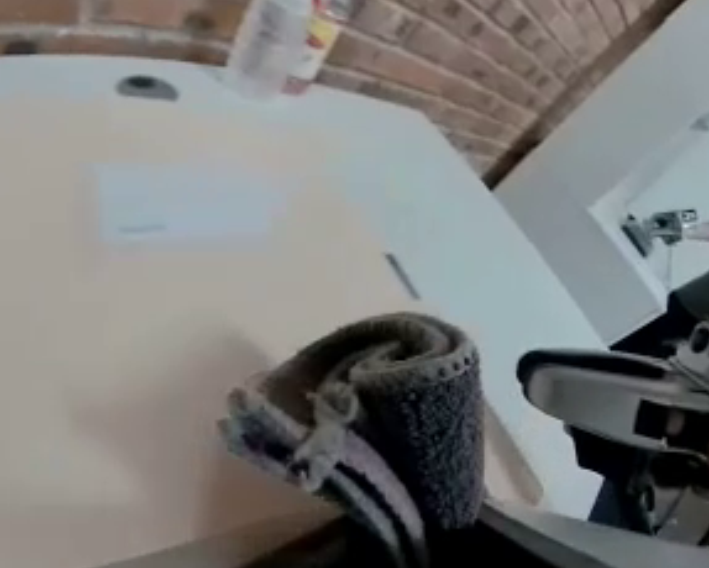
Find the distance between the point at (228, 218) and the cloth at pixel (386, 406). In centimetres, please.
24.8 centimetres
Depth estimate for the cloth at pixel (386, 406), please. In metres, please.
0.073 metres
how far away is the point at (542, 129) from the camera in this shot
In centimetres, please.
107.5 centimetres
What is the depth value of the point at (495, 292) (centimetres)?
40.6 centimetres
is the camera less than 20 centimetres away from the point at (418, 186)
no
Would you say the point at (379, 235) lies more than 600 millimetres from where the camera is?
no
